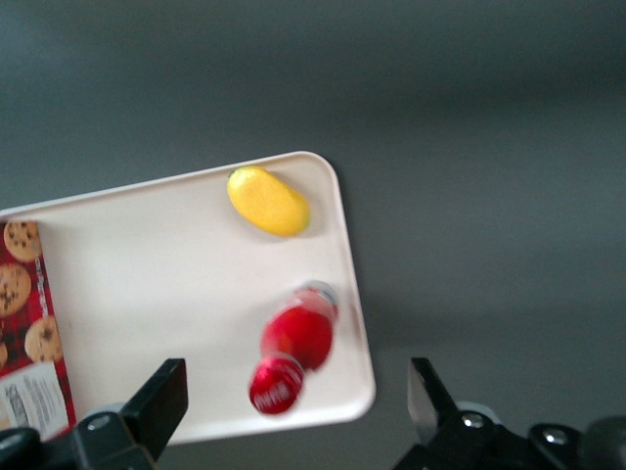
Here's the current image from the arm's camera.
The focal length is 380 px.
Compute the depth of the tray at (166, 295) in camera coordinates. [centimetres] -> 38.8 cm
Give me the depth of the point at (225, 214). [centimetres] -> 37.9 cm
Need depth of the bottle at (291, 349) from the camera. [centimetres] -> 24.0 cm
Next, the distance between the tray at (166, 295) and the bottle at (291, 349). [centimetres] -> 20.3 cm
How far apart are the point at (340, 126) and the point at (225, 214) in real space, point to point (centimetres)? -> 14.4 cm
